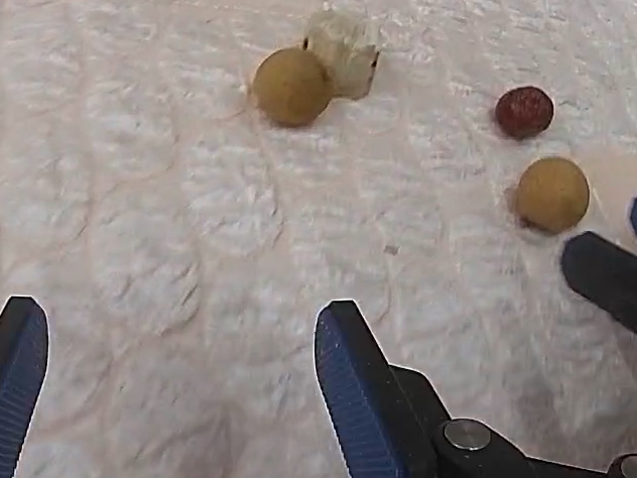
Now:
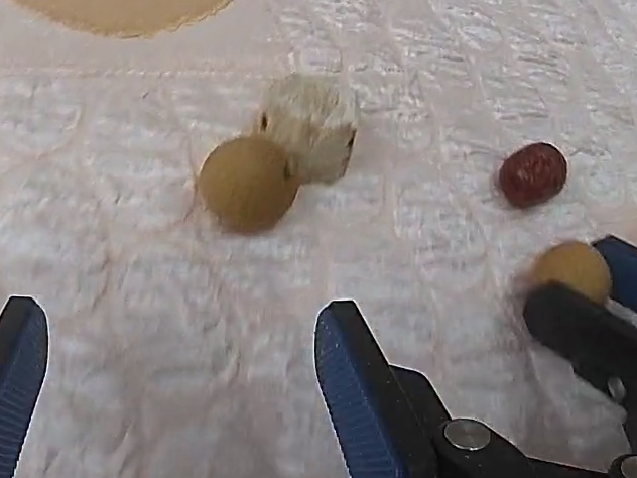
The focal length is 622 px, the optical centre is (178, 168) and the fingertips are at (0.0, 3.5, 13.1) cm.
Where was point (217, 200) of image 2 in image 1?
[268, 95]
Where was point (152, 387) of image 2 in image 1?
[213, 237]
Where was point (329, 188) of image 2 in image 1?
[355, 102]
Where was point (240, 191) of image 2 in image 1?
[288, 86]
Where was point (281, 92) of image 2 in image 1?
[320, 20]
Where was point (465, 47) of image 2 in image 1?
[469, 13]
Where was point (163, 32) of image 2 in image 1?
out of view
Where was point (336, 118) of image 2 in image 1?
[363, 42]
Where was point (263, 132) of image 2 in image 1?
[305, 49]
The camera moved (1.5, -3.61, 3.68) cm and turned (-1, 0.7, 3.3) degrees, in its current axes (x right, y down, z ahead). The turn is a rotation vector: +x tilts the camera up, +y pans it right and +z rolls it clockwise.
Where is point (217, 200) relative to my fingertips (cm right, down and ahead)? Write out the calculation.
In image 1: (268, 95)
Lens distortion: small
Without the rotation = (268, 95) rotated by (1, -0.7, -3.3) degrees = (256, 79)
Shift in y = 79 - 200 = -121 px
Pixels from centre = 79 - 168 = -89 px
Depth = (focal length · move down - pixels from centre · move ahead) / shift = (622 · (-3.61) - (-89) · 3.68) / (-121) = (-2245.42 - (-327.52)) / (-121) = -1917.9 / (-121) = 15.9 cm
Right of the camera = (x - centre x) · depth / focal length = (217 - 178) · 15.9 / 622 = 1.0 cm
Down from the camera = (y - centre y) · depth / focal length = (200 - 168) · 15.9 / 622 = 0.8 cm
From the fingertips = (right, down, depth) - fingertips = (1.0, 0.8, 15.9) - (0.0, 3.5, 13.1) = (1.0, -2.7, 2.8) cm
Is that point where the fingertips would close? no
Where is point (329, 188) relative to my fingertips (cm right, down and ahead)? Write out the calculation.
In image 1: (355, 102)
Lens distortion: small
Without the rotation = (355, 102) rotated by (1, -0.7, -3.3) degrees = (343, 81)
Shift in y = 81 - 188 = -107 px
Pixels from centre = 81 - 168 = -87 px
Depth = (focal length · move down - pixels from centre · move ahead) / shift = (622 · (-3.61) - (-87) · 3.68) / (-107) = (-2245.42 - (-320.16)) / (-107) = -1925.26 / (-107) = 18.0 cm
Right of the camera = (x - centre x) · depth / focal length = (329 - 178) · 18.0 / 622 = 4.4 cm
Down from the camera = (y - centre y) · depth / focal length = (188 - 168) · 18.0 / 622 = 0.6 cm
From the fingertips = (right, down, depth) - fingertips = (4.4, 0.6, 18.0) - (0.0, 3.5, 13.1) = (4.4, -2.9, 4.9) cm
Is that point where the fingertips would close? no
